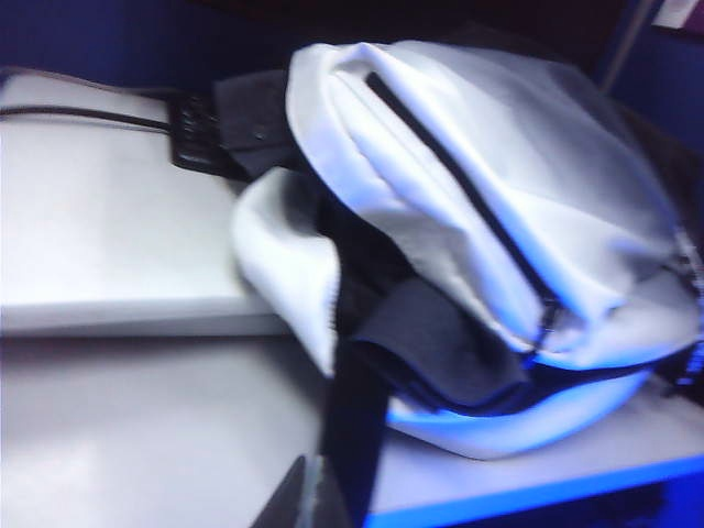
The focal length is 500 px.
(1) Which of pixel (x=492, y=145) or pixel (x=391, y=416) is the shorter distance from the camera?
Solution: Pixel (x=391, y=416).
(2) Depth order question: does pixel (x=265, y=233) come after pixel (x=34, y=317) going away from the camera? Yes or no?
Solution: Yes.
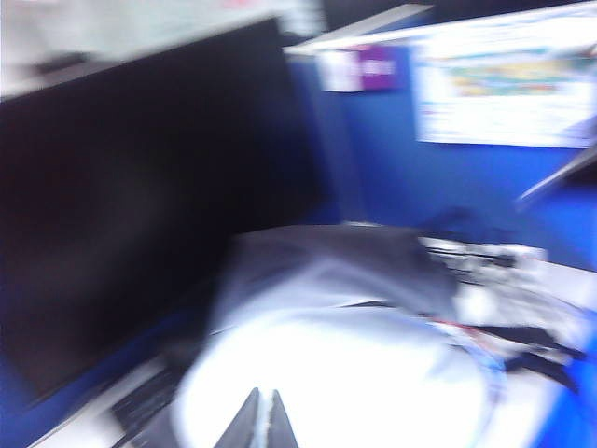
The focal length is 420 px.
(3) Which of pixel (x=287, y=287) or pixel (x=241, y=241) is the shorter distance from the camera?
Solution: Pixel (x=287, y=287).
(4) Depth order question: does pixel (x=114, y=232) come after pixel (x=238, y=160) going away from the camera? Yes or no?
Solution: No.
